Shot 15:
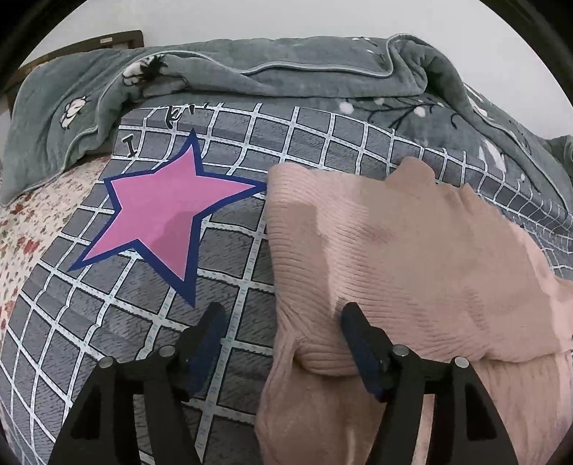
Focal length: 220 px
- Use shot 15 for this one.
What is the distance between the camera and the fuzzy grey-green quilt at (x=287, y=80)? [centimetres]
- Along the camera's viewing axis, the fuzzy grey-green quilt at (x=287, y=80) is 24.4 centimeters out.
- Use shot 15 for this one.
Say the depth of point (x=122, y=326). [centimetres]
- Along the camera's viewing axis, point (x=122, y=326) is 9.5 centimeters out.
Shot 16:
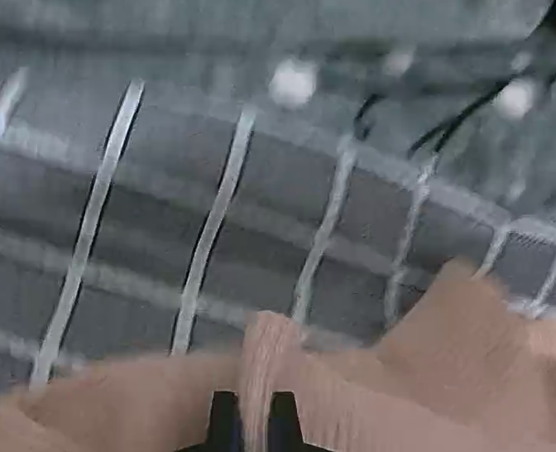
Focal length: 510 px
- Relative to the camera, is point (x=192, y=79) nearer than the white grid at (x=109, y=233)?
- no
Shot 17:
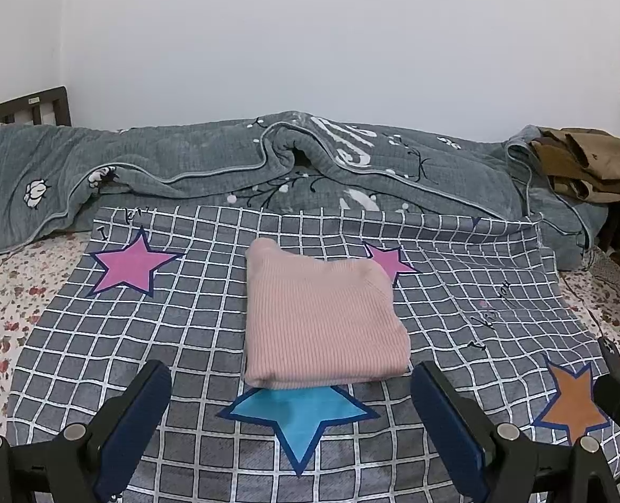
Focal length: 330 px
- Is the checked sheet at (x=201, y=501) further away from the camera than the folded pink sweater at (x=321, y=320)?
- no
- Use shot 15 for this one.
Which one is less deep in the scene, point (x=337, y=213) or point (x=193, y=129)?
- Depth-wise, of point (x=337, y=213) and point (x=193, y=129), the nearer is point (x=337, y=213).
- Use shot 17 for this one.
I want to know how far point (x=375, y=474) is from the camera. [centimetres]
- Point (x=375, y=474) is at a depth of 27.5 centimeters.
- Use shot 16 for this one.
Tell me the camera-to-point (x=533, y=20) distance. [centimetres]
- Seen from the camera, point (x=533, y=20) lies at a depth of 23.7 centimeters.
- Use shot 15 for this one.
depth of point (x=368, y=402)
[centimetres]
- The depth of point (x=368, y=402) is 7.4 centimeters.
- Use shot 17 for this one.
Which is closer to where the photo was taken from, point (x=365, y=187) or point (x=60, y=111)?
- Looking at point (x=365, y=187) and point (x=60, y=111), the camera sits closer to point (x=365, y=187).
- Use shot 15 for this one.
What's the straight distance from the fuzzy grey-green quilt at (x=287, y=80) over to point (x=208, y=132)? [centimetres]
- The 3D distance between the fuzzy grey-green quilt at (x=287, y=80) and point (x=208, y=132) comes to 12.5 centimeters.
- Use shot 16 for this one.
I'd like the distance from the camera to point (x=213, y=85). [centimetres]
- Point (x=213, y=85) is at a depth of 20.6 centimeters.
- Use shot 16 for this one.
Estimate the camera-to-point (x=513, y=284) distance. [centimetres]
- Point (x=513, y=284) appears at a camera distance of 22.8 centimeters.
